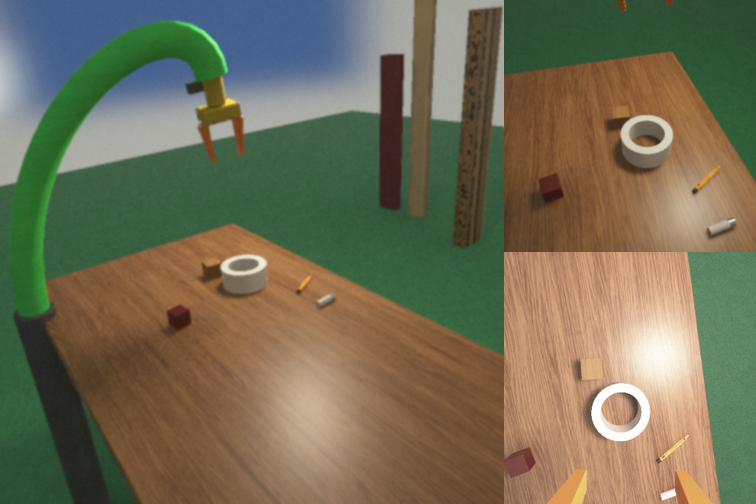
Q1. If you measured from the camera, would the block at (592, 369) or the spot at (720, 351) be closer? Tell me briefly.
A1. Going with the block at (592, 369).

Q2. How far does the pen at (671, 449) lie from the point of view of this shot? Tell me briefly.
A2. 447 mm.

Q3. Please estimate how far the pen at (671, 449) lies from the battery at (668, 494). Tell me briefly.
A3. Around 96 mm, point to point.

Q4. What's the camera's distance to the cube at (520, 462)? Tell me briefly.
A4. Looks like 395 mm.

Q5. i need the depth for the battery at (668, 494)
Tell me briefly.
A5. It's 447 mm away.

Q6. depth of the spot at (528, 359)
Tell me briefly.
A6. It's about 418 mm away.

